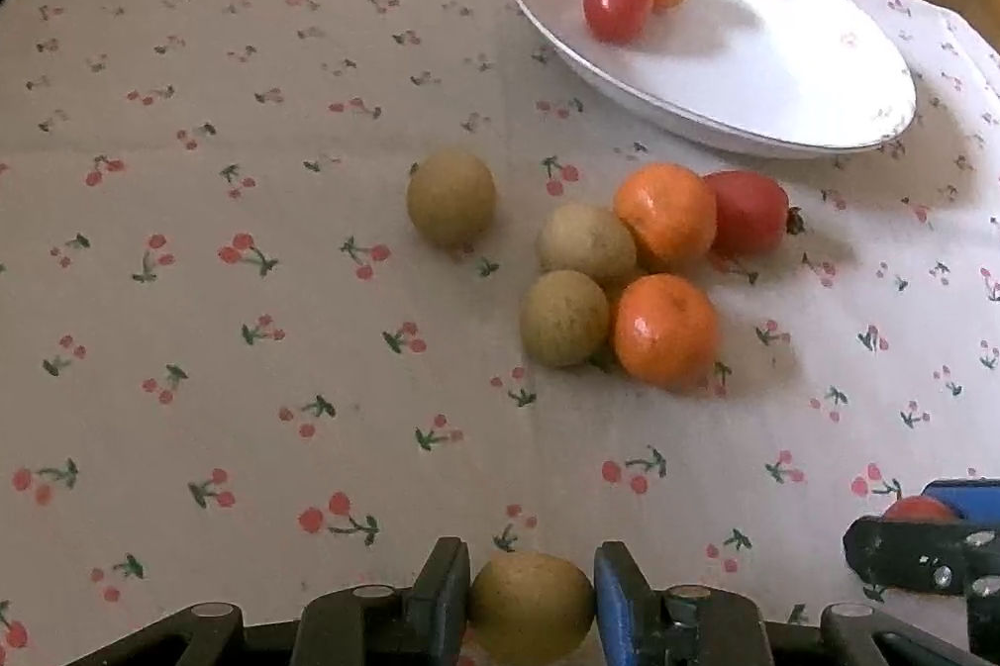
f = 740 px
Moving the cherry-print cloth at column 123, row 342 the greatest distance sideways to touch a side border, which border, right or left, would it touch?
right
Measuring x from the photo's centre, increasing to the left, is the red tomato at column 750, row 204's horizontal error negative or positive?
negative
